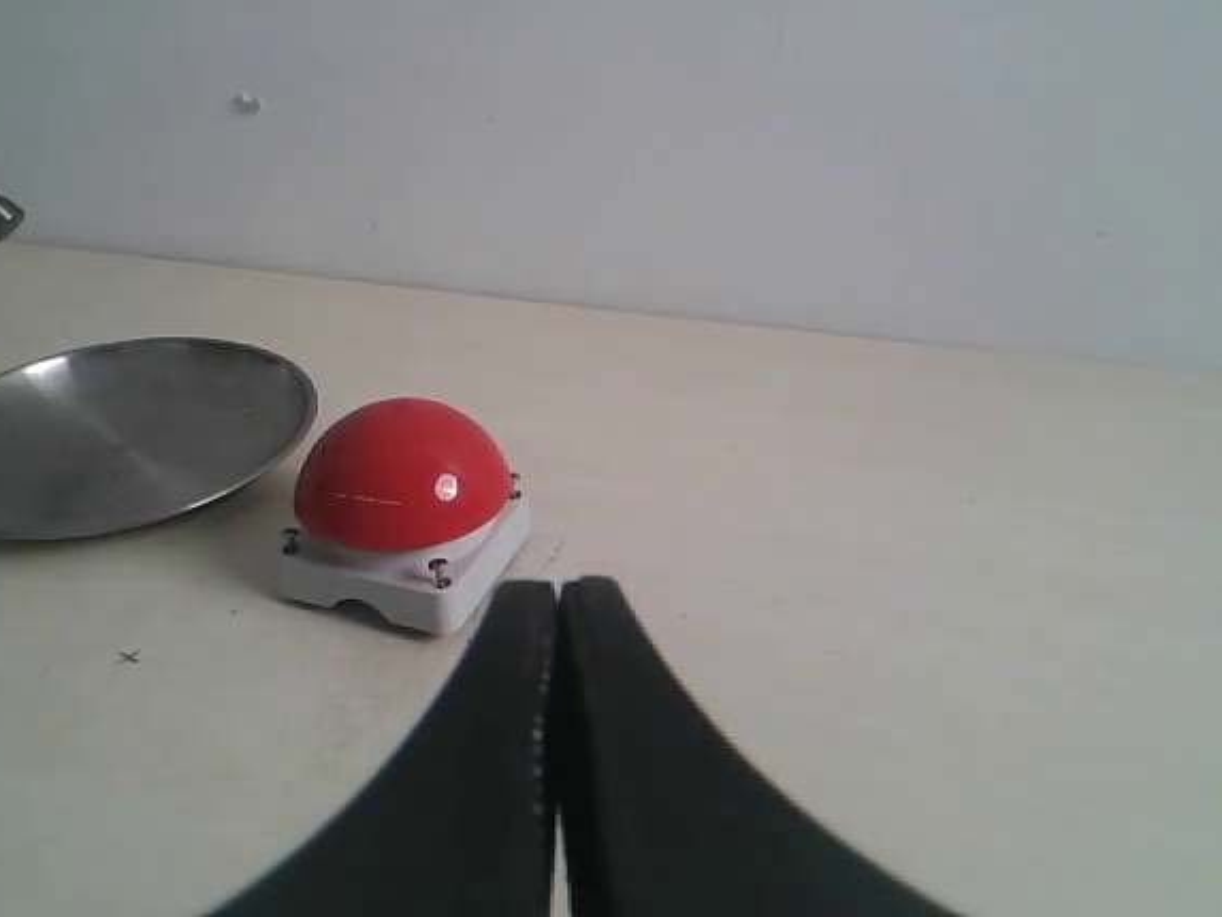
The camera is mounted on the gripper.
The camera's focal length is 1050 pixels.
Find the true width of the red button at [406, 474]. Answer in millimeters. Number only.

88

